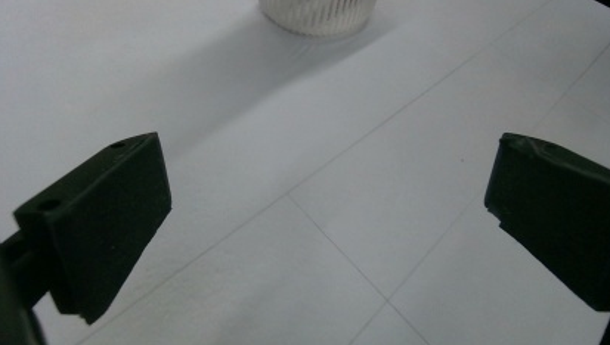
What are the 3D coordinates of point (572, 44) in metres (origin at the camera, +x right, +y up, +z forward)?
(0.326, 0.156, 0.386)

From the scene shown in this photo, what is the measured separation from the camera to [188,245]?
191mm

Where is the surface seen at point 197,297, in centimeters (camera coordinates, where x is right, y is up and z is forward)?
(-6.0, -6.9, 17.7)

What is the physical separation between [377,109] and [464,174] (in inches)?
3.47

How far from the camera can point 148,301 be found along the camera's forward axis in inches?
6.77

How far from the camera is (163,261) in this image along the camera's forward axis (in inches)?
7.24

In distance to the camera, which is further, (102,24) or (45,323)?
(102,24)

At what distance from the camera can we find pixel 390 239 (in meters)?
0.214

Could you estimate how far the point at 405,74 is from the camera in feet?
1.006

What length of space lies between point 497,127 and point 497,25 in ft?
0.572

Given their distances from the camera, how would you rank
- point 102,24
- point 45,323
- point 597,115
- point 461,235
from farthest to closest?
point 597,115 > point 102,24 > point 461,235 > point 45,323

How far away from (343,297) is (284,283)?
36 mm

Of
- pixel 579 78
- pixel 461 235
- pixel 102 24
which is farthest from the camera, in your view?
pixel 579 78

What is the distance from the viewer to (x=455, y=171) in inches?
9.97

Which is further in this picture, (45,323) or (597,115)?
(597,115)

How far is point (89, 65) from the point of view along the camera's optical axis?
9.90 inches

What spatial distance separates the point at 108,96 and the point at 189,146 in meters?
0.076

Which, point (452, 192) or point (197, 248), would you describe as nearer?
point (197, 248)

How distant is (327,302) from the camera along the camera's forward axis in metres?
0.186

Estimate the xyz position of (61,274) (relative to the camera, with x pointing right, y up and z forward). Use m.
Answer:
(-0.043, -0.018, 0.056)

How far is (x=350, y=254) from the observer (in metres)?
0.204

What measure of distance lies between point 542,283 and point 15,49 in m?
0.422

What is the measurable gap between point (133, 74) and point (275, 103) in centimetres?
11.4
